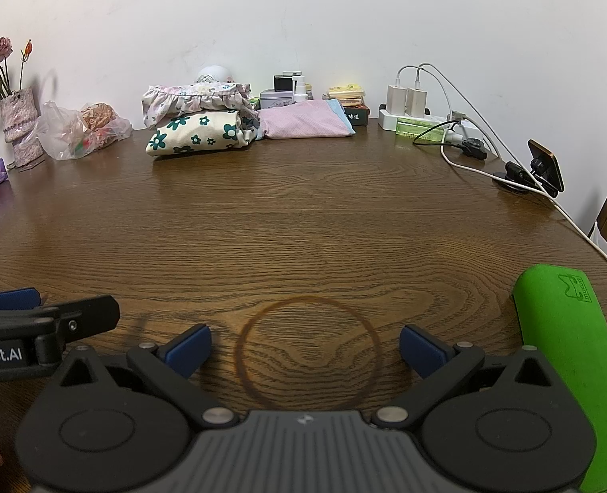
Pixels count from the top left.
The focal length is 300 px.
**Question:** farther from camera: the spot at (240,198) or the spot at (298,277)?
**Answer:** spot at (240,198)

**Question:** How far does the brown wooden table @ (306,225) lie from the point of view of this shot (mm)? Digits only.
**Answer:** 251

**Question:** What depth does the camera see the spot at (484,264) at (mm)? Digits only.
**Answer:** 207

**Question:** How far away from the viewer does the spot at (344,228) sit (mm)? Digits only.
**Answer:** 247

